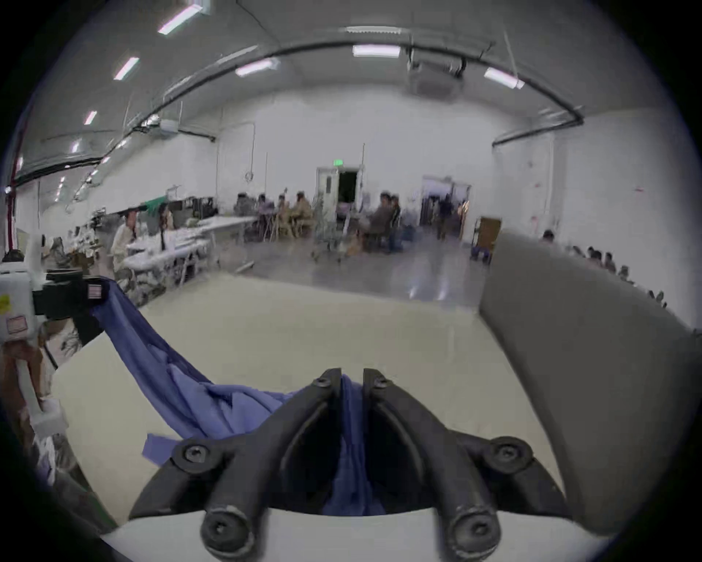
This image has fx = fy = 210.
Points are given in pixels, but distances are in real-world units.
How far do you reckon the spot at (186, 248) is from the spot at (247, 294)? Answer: roughly 0.62 meters
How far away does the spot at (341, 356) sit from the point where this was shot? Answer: roughly 0.76 meters
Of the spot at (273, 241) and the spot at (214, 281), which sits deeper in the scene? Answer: the spot at (273, 241)
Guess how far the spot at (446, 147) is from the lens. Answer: roughly 5.49 meters
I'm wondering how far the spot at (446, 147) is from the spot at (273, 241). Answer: roughly 6.19 meters
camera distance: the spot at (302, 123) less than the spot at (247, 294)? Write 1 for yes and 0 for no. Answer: 0
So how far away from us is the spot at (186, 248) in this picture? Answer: roughly 1.15 meters
